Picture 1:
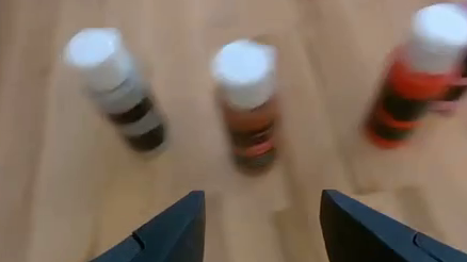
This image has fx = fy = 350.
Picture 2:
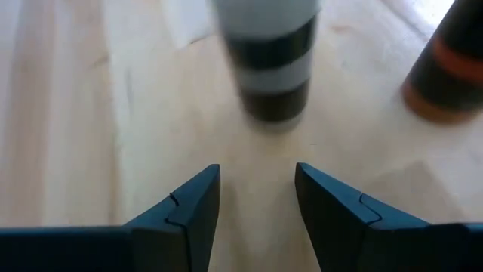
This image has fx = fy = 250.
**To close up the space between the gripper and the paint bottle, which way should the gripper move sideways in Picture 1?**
left

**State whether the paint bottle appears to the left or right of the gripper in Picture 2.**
right

